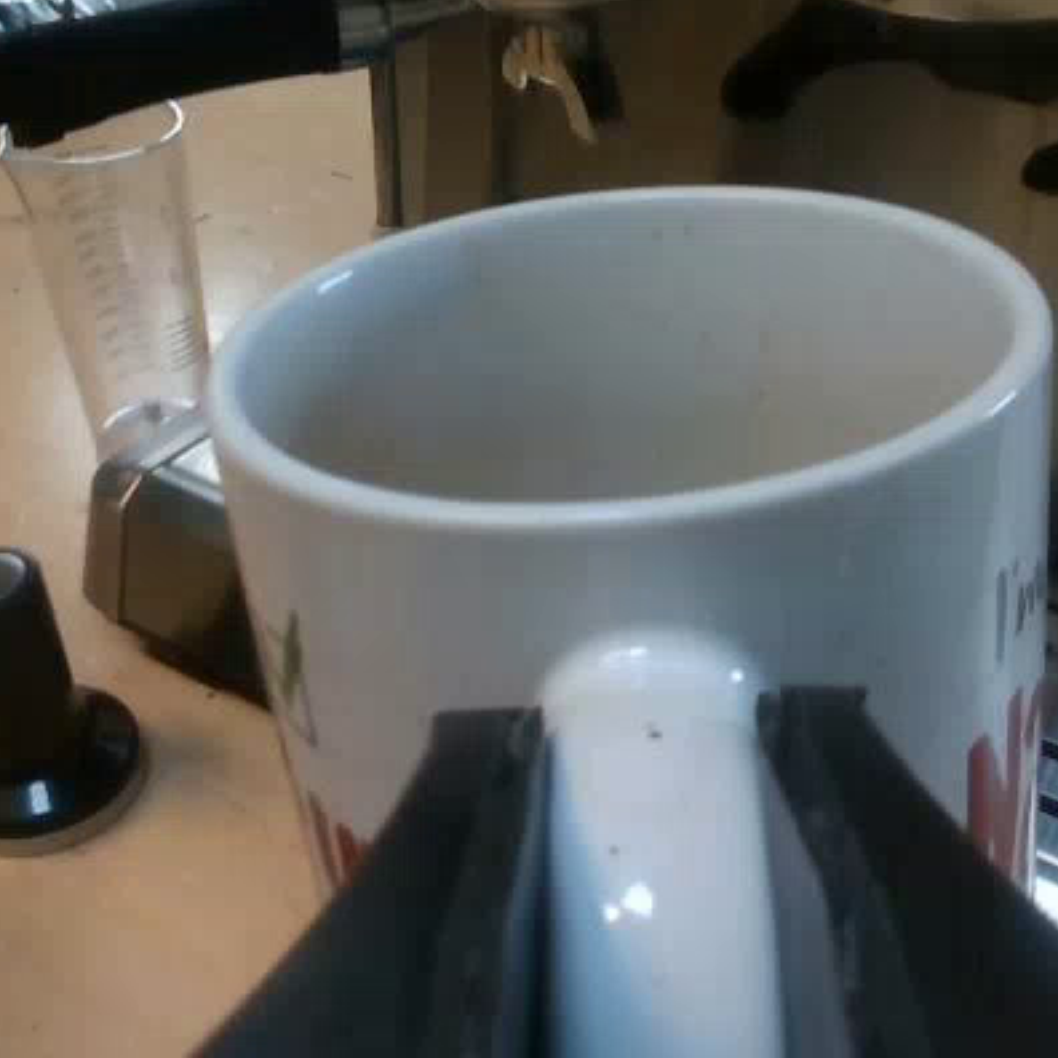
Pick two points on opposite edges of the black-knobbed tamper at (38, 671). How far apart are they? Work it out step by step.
Real size ≈ 7.3 cm
Endpoints: (37, 558), (41, 847)
Size in the image = sqrt((41 - 37)^2 + (847 - 558)^2) = 289 px
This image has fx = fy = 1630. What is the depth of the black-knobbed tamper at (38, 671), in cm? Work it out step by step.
Distance from the camera = focal length * real size / size in the image = 1630 * 7.3 / 289 = 41.2 cm
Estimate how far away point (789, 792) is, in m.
0.10
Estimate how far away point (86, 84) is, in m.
0.33
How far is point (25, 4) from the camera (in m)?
0.33
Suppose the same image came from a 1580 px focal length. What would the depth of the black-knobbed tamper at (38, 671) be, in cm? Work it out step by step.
Distance from the camera = focal length * real size / size in the image = 1580 * 7.3 / 289 = 39.9 cm
